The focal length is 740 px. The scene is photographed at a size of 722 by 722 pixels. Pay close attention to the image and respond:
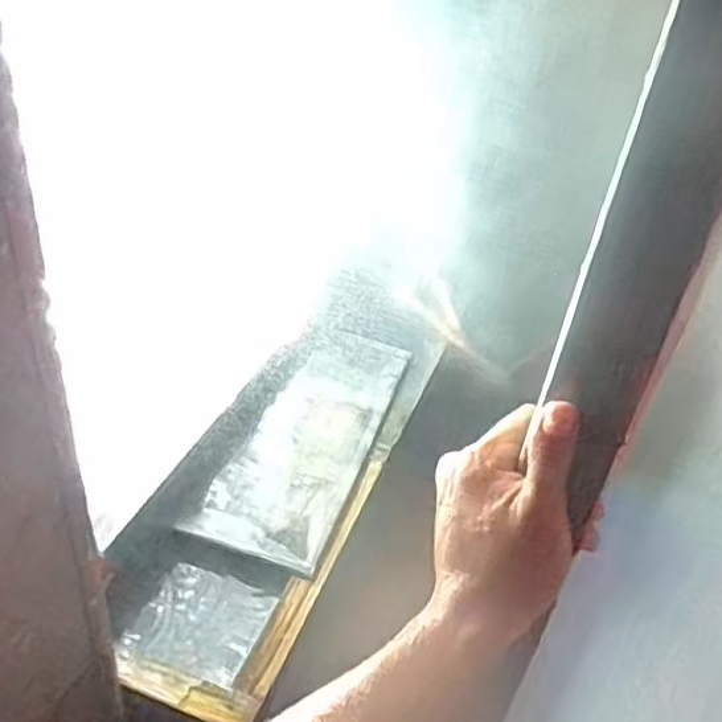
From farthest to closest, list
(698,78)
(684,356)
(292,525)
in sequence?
(292,525), (684,356), (698,78)

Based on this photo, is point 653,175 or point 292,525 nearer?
point 653,175

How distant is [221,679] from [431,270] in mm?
563

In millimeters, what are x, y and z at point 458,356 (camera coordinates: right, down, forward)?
(133, -6, 1009)

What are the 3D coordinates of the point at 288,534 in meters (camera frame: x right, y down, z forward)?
(-0.071, 0.171, 0.724)

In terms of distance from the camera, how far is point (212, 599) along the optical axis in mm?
674

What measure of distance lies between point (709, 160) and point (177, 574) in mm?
564

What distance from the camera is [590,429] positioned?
342 millimetres

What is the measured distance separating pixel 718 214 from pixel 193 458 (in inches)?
21.76

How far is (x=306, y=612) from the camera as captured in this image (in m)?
0.65

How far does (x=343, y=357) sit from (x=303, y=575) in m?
0.30

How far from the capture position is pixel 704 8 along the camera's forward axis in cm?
25.4

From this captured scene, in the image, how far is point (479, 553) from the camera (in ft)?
1.18

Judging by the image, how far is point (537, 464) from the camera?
347 millimetres

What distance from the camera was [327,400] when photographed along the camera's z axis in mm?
847

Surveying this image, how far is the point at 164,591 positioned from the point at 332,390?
0.979 feet

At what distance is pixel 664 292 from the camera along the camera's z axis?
0.998ft

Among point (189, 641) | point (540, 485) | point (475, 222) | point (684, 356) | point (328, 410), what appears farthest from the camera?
point (475, 222)

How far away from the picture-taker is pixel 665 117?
27.5cm

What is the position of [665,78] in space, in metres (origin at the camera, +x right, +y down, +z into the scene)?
(0.111, -0.103, 0.268)

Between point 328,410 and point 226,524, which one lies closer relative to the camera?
point 226,524

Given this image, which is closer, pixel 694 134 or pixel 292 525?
pixel 694 134

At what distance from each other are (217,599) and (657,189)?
0.54 m
